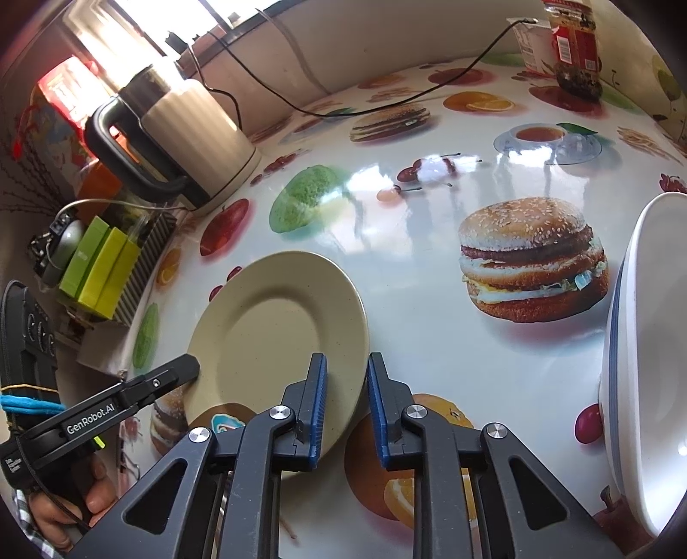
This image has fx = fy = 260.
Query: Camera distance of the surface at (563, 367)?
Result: 8.7 cm
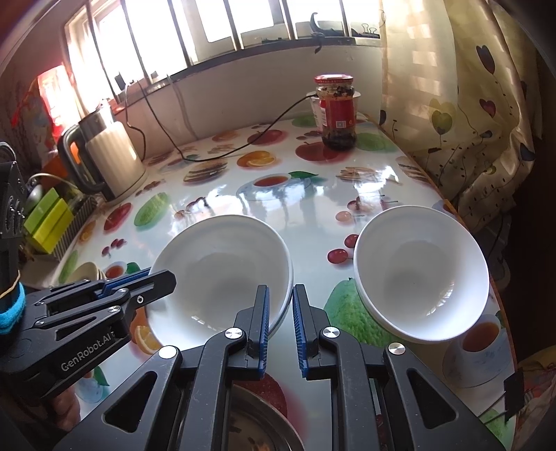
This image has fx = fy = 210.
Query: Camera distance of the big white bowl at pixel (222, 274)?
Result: 17.1 cm
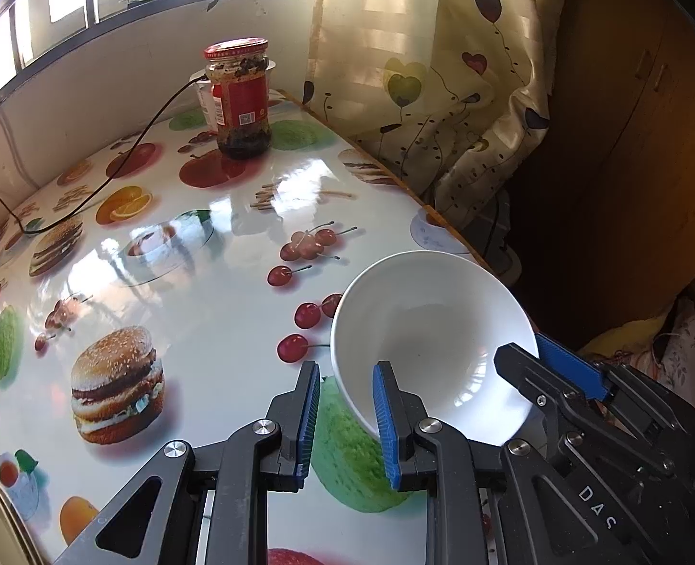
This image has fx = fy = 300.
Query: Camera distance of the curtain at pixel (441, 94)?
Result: 36.9 cm
